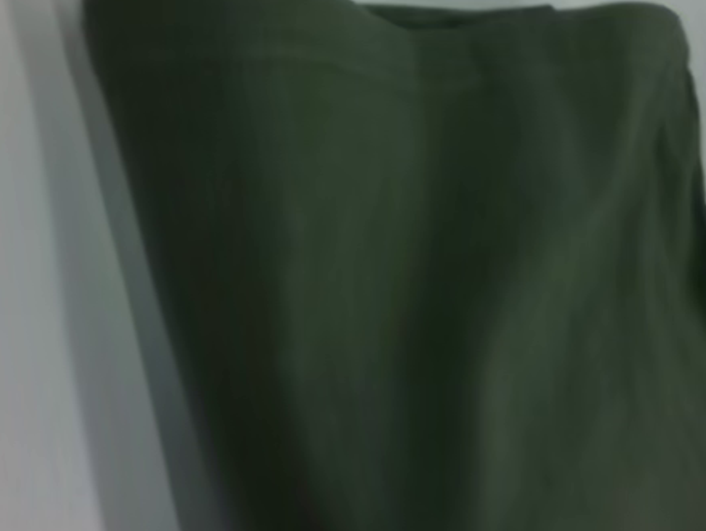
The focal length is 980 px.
How far off is the spot at [243, 465] from whoever took this picture?
1) 129 mm
2) 206 mm
2) 206 mm
How far is the spot at [150, 375] from me, looking through this camera?
1) 197 mm
2) 292 mm
1) 197 mm
what is distance of the spot at [134, 200] to the camera
1) 204 mm
2) 135 mm
3) 307 mm
4) 462 mm
1) 204 mm
distance camera the spot at [94, 250]
1) 62 mm
2) 109 mm
3) 191 mm
3) 191 mm
Is the spot at [12, 298] further away from the camera than the spot at [245, 449]?
1) Yes
2) No
2) No
